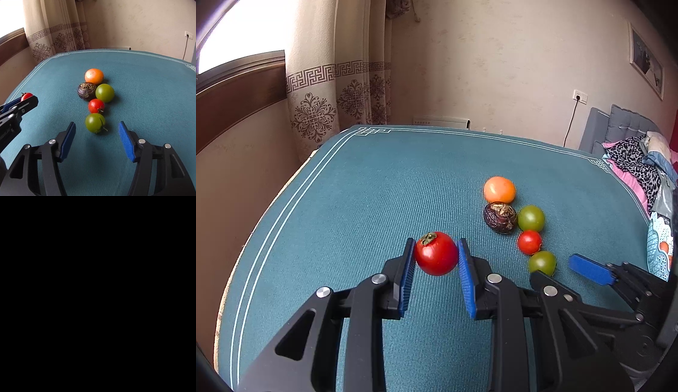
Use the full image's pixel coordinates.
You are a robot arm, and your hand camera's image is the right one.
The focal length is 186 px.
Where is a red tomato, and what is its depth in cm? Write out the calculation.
Location: (436, 253)
Endpoints: (418, 264), (455, 242)
Apparent span = √((455 - 418)² + (264 - 242)²) = 43 px
Real span ≈ 2.7 cm
Distance from the camera = focal length · real span / apparent span = 186 · 2.7 / 43 = 11.7 cm
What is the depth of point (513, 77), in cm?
103.9
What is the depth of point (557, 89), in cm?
103.6
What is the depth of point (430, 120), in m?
1.302
